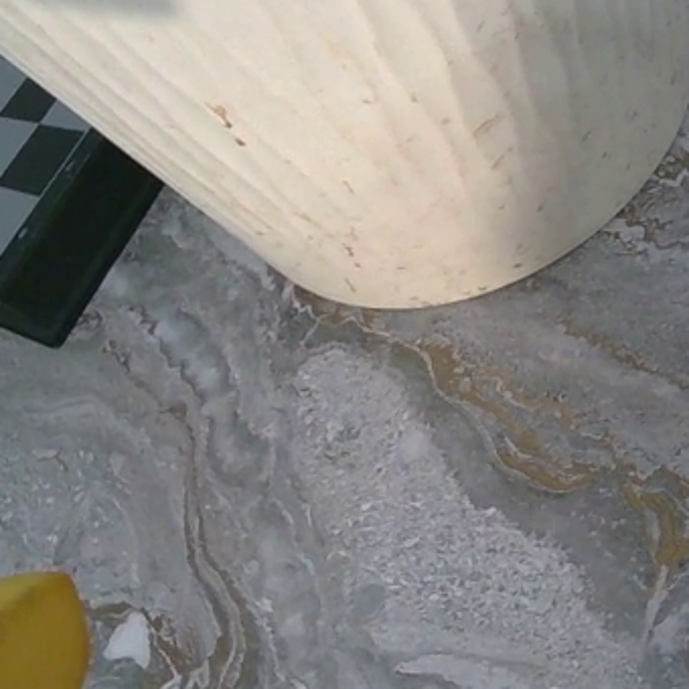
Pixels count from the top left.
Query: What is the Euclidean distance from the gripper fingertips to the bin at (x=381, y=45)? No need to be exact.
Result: ~13 cm
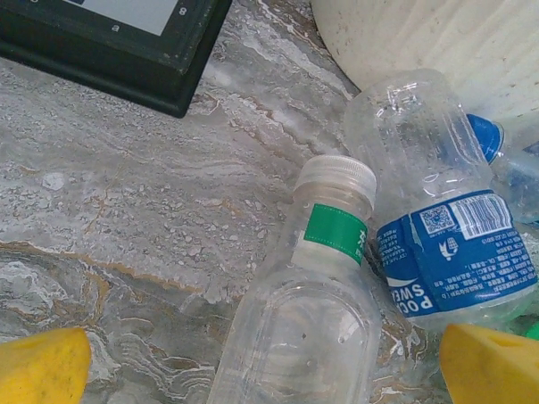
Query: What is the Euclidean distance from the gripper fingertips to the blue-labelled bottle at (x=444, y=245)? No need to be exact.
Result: ~10 cm
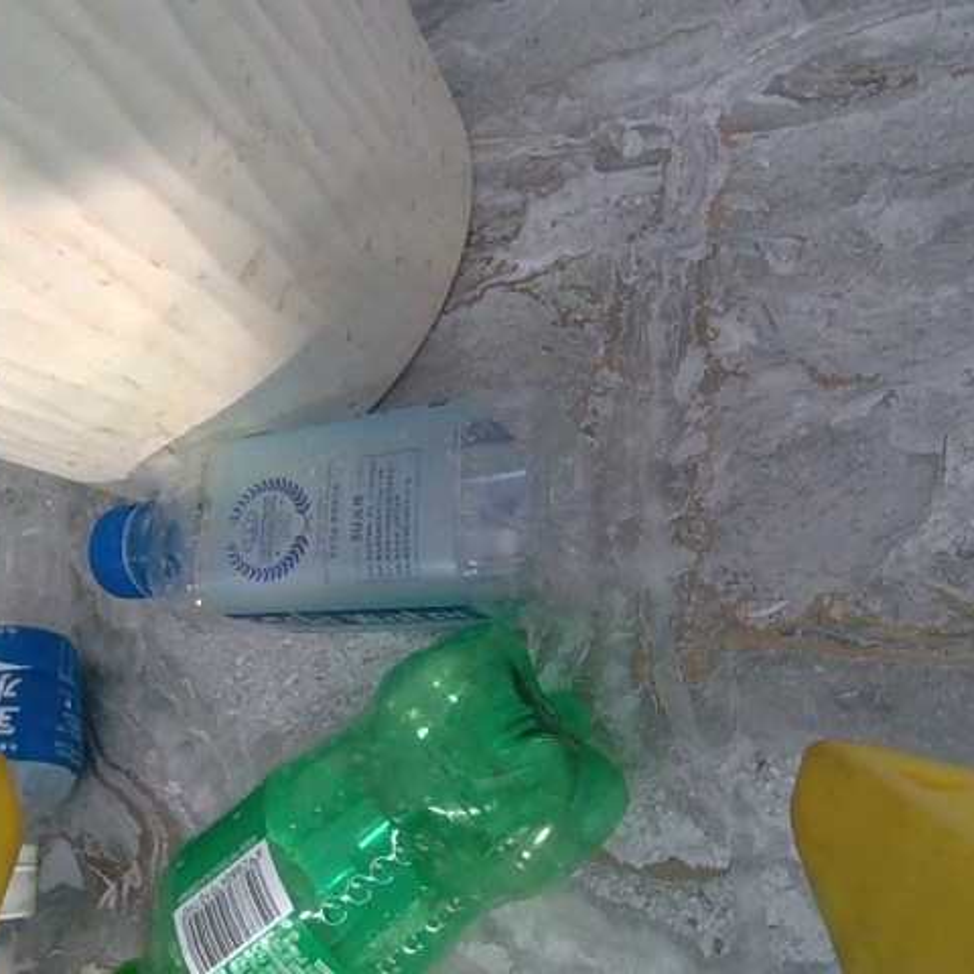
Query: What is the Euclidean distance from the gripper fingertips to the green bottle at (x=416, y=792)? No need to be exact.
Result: ~9 cm
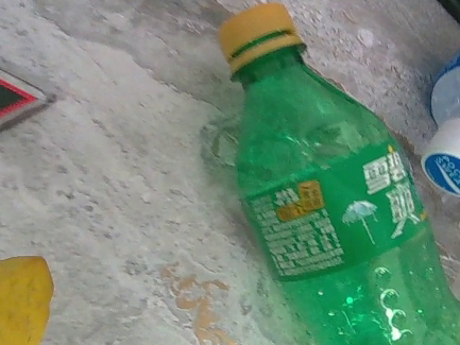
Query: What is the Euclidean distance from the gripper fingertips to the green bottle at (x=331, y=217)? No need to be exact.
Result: ~4 cm
